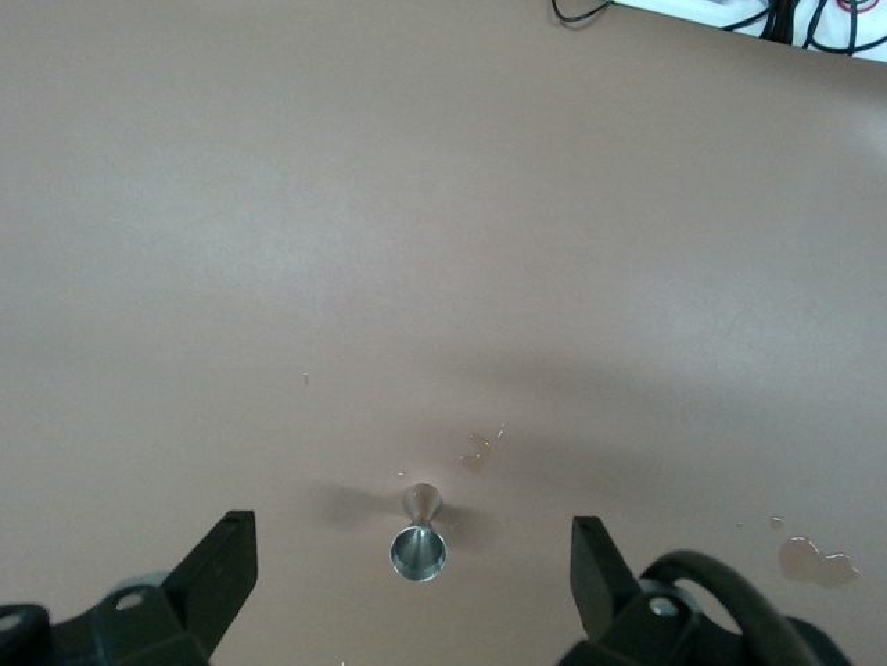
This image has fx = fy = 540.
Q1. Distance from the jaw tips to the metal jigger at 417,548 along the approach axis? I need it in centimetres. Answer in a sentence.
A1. The metal jigger at 417,548 lies ahead of the gripper tips, along the gripper axis, by 29.1 centimetres.

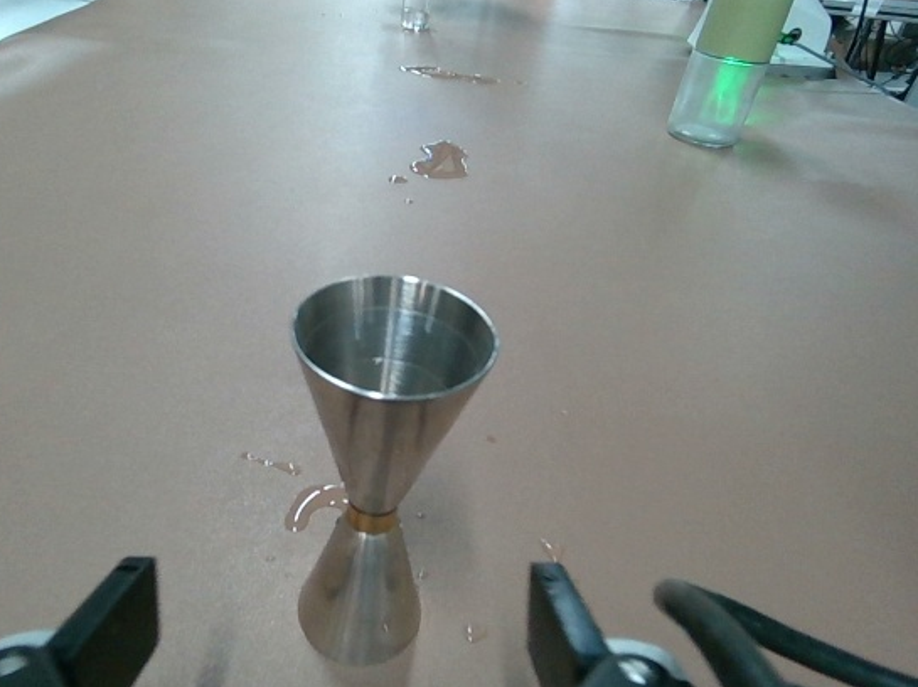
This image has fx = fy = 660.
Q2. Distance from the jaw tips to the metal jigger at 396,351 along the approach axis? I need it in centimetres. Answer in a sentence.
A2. The metal jigger at 396,351 lies ahead of the gripper tips, along the gripper axis, by 1.4 centimetres.

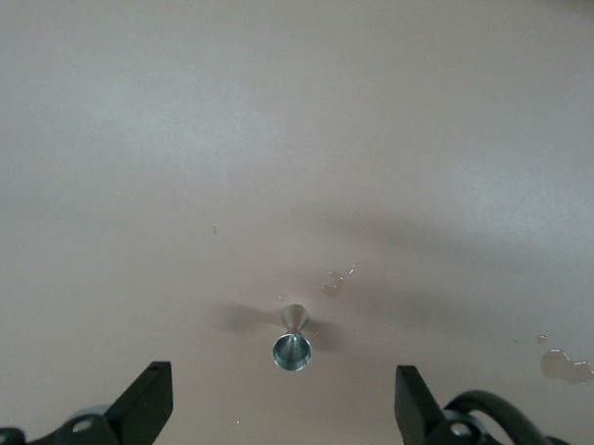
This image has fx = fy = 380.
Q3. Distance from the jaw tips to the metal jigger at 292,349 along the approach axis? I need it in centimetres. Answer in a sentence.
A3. The metal jigger at 292,349 lies ahead of the gripper tips, along the gripper axis, by 30.4 centimetres.

